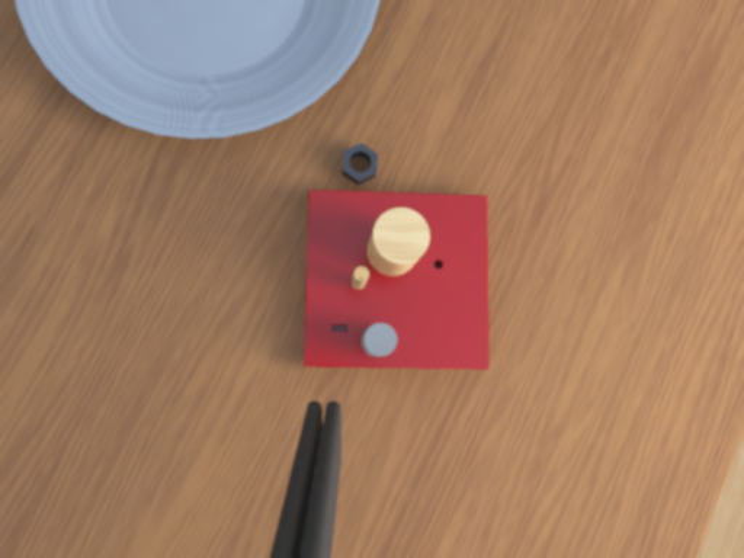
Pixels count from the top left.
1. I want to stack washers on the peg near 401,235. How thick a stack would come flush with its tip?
About 4 centimetres.
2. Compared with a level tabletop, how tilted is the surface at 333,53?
About 24 degrees.
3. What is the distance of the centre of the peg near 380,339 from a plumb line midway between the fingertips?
About 4 centimetres.
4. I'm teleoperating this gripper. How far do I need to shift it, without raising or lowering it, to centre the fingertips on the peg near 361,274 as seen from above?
About 6 centimetres.
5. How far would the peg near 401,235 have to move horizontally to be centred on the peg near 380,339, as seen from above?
About 5 centimetres.
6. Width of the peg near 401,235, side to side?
About 3 centimetres.
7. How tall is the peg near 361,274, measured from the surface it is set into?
About 3 centimetres.
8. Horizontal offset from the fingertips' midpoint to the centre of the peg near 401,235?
About 8 centimetres.
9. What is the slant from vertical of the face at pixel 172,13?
About 90 degrees.
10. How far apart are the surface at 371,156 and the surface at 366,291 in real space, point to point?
About 8 centimetres.
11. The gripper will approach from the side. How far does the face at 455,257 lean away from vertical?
About 90 degrees.
